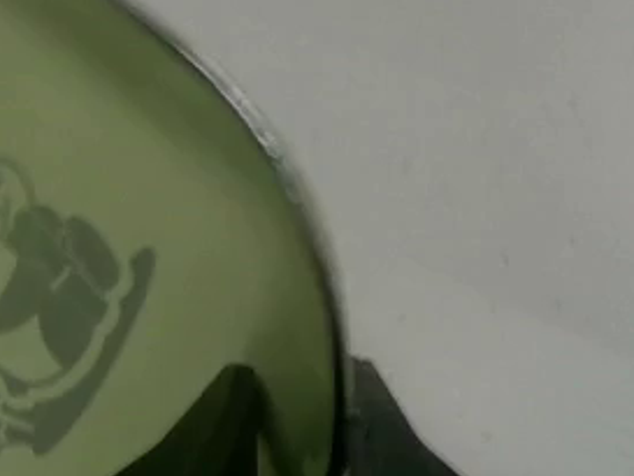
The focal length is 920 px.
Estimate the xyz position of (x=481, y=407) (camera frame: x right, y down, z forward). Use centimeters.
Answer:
(5.0, 5.1, 27.5)

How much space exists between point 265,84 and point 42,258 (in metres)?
0.173

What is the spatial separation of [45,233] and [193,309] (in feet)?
0.096

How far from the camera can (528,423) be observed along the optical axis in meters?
0.269

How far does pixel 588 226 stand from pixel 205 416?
0.602ft

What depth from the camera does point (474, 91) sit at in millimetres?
289

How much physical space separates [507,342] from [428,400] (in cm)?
3.0

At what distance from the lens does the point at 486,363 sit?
0.908 feet

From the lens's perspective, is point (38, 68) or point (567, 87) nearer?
point (38, 68)

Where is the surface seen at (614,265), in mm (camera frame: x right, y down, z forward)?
(87, 8, 266)

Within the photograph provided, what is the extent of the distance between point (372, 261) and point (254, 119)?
0.206 ft

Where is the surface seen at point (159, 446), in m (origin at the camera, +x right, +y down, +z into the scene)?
(-0.018, 0.024, 0.105)

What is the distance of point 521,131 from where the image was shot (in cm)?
28.2

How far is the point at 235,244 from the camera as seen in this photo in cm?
15.1

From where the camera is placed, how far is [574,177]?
27.4 centimetres

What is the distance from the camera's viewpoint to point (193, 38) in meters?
0.333

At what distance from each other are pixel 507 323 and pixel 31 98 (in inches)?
6.56

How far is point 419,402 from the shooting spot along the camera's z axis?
0.283 meters

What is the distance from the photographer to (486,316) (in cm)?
27.9
